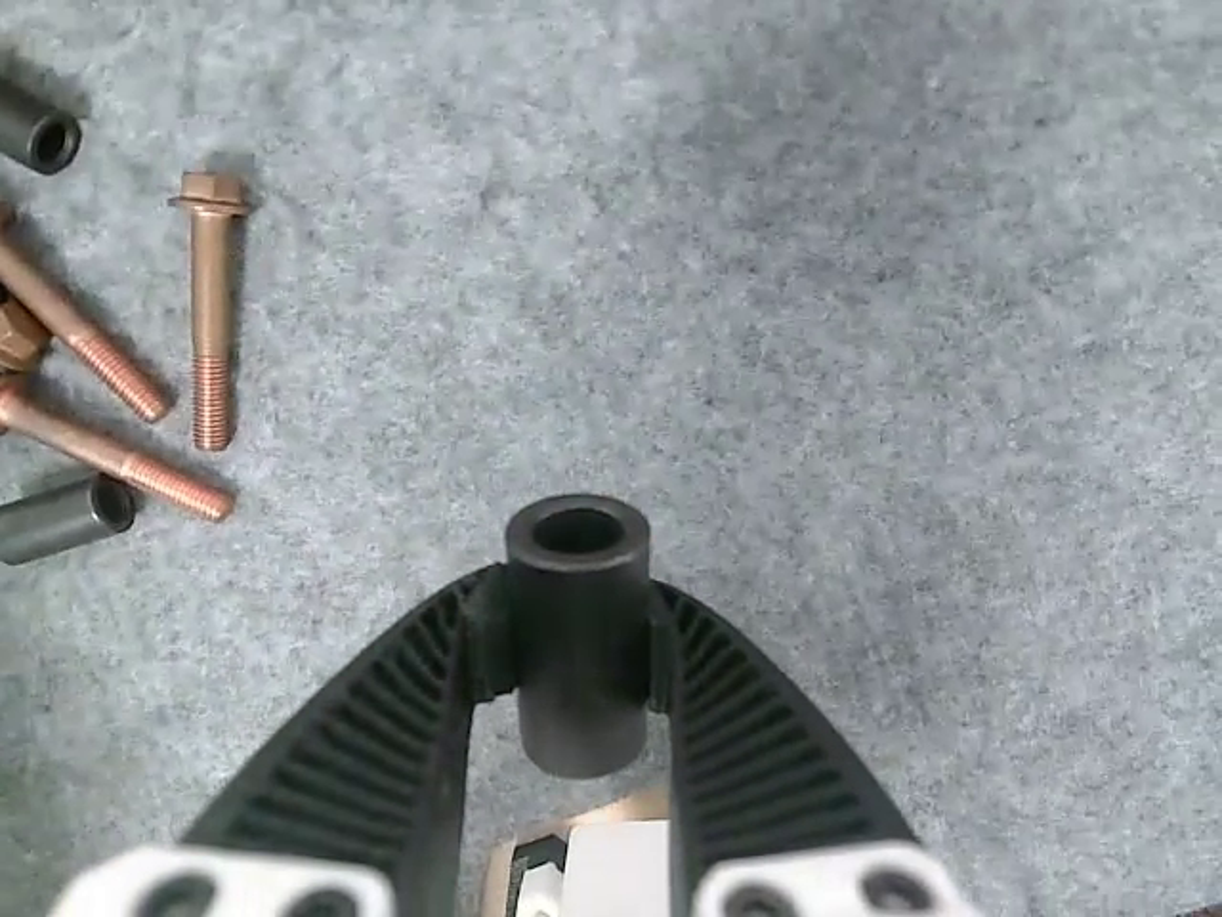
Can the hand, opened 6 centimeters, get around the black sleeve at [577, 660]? yes
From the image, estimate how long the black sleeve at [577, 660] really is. close to 4.3 centimeters
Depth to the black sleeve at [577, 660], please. The black sleeve at [577, 660] sits about 11.9 centimeters away.
